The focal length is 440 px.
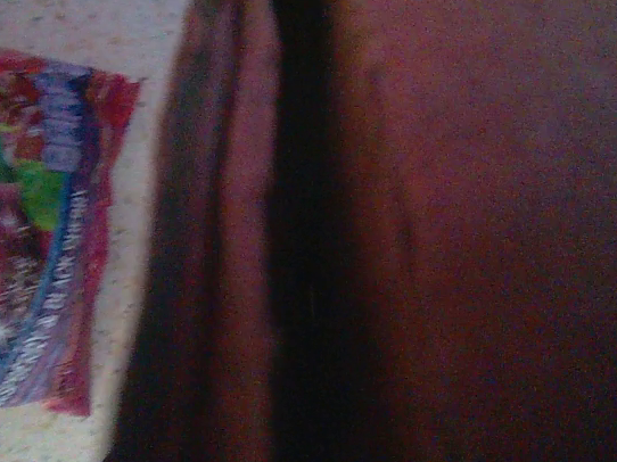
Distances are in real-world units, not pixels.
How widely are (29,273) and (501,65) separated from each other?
0.209m

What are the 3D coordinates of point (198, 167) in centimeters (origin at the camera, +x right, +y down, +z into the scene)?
(-4.9, -2.8, 19.7)

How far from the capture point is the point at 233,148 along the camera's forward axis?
19.7 cm

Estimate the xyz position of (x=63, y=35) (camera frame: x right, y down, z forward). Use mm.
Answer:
(-95, -76, 169)

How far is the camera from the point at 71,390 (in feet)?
0.510

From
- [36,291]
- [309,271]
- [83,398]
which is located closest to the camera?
[36,291]

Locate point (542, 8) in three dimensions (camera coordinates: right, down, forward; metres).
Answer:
(0.109, -0.104, 0.201)

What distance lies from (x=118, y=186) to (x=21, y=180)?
0.050 meters

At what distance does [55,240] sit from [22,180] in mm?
20

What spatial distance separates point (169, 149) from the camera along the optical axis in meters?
0.191

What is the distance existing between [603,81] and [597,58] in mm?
11

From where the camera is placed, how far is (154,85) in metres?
0.184

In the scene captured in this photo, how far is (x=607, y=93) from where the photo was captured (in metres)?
0.195

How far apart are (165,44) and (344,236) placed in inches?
4.42

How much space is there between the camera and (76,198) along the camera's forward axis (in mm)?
141

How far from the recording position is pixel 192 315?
0.604 ft

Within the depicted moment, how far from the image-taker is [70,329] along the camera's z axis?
148mm

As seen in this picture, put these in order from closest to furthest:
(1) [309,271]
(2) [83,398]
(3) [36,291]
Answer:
(3) [36,291] < (2) [83,398] < (1) [309,271]

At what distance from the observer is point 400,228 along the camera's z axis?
19.2 centimetres

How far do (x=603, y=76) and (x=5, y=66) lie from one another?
23.4 centimetres

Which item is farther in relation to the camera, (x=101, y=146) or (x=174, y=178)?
(x=174, y=178)

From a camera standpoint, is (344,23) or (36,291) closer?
(36,291)

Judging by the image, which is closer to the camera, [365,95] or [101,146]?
[101,146]
